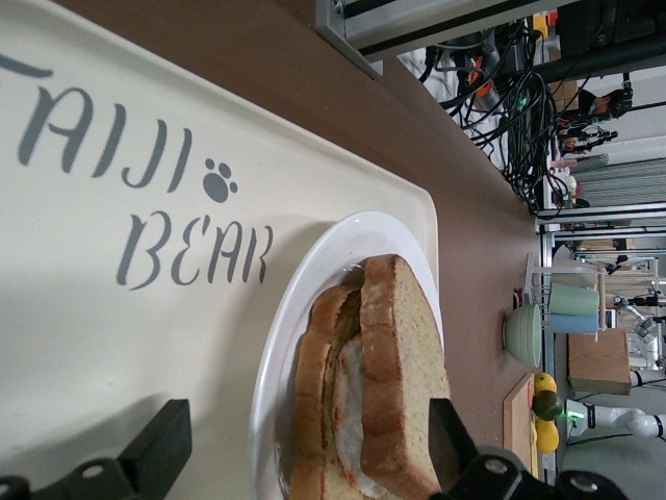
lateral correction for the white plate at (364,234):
right
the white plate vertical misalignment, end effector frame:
67 mm up
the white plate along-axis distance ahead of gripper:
83 mm
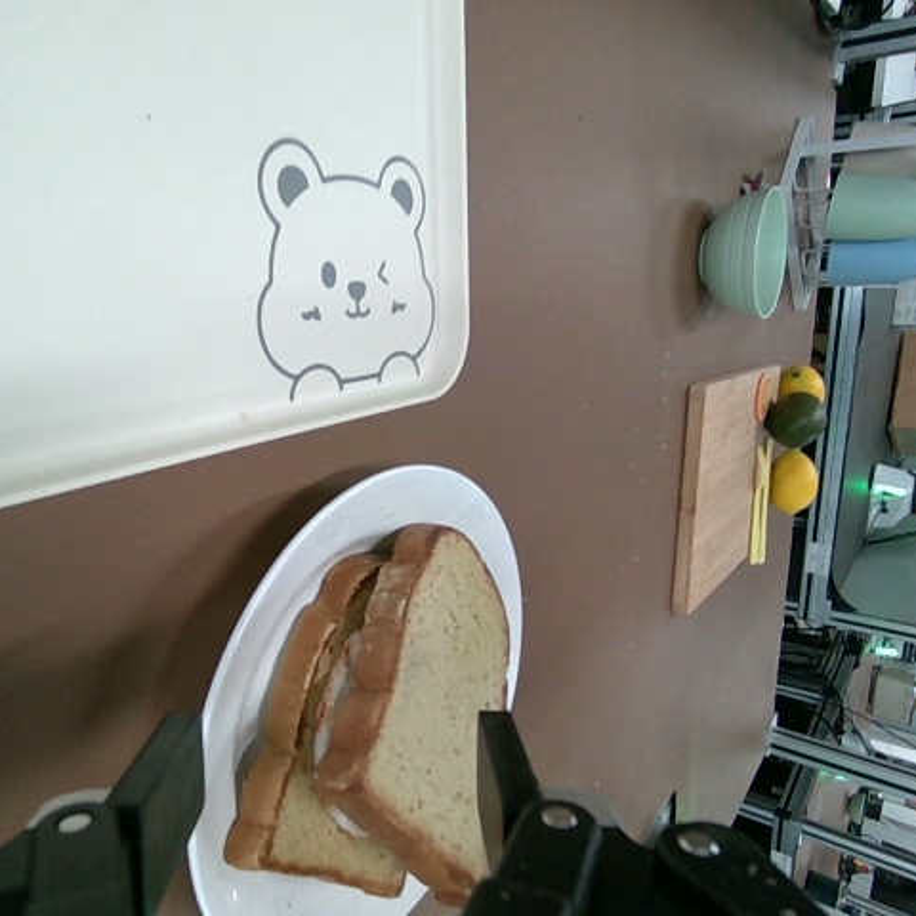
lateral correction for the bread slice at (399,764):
right
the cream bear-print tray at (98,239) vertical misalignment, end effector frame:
126 mm up
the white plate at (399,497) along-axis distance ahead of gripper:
162 mm
